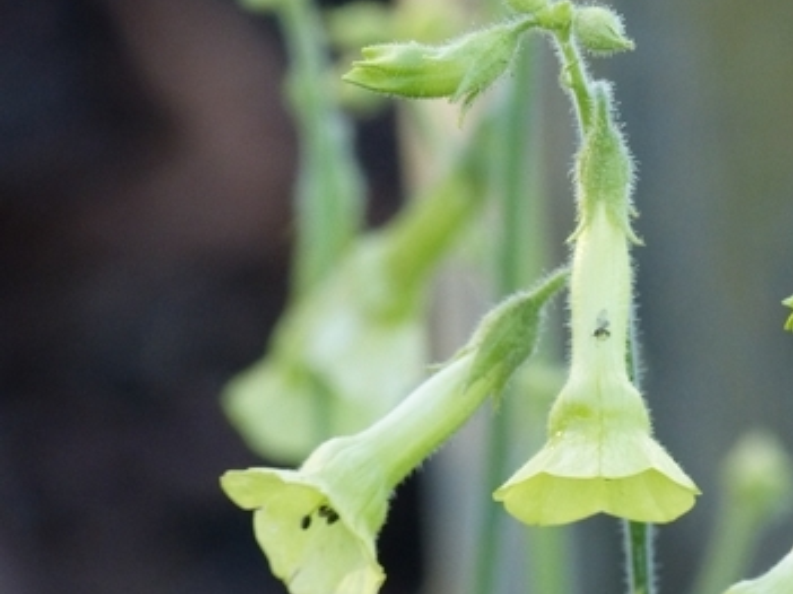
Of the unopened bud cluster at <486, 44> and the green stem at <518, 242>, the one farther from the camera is the green stem.
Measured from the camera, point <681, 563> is 33.4 centimetres away.
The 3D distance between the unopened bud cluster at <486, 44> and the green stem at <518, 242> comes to 7.7 centimetres.
